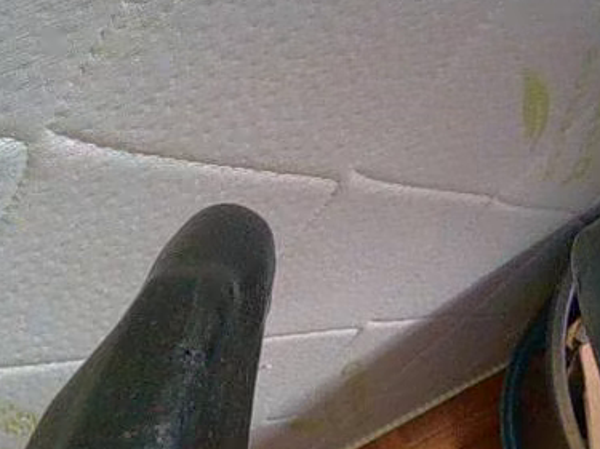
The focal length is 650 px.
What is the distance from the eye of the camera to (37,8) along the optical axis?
0.442 feet

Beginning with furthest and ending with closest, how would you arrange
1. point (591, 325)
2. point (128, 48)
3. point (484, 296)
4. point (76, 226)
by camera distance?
1. point (484, 296)
2. point (76, 226)
3. point (128, 48)
4. point (591, 325)

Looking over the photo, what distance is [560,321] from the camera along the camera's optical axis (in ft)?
1.203

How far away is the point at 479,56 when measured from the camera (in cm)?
20.9

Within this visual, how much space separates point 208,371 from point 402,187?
0.645ft

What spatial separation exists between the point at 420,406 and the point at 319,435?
0.391ft

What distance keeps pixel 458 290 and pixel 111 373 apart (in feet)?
1.077

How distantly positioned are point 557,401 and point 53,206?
11.03 inches

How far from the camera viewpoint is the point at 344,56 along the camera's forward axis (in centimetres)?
18.4

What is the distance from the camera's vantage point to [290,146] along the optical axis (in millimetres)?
205

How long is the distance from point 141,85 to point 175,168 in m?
0.033

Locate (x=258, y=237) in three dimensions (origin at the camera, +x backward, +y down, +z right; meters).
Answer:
(-0.096, 0.002, -0.006)

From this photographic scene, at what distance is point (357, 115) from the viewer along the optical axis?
0.208 m

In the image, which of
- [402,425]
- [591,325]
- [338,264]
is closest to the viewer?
[591,325]

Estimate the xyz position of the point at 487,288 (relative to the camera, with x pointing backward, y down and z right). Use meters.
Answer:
(-0.394, 0.039, 0.115)

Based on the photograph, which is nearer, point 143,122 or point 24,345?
point 143,122

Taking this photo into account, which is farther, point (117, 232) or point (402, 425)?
point (402, 425)

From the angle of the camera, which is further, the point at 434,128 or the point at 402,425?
the point at 402,425

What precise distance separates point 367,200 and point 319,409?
0.770ft

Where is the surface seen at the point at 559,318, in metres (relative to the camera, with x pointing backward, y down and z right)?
(-0.367, 0.055, 0.151)

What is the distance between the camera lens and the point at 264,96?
0.602 ft

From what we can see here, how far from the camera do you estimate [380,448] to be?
587 mm

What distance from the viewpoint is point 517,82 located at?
231mm
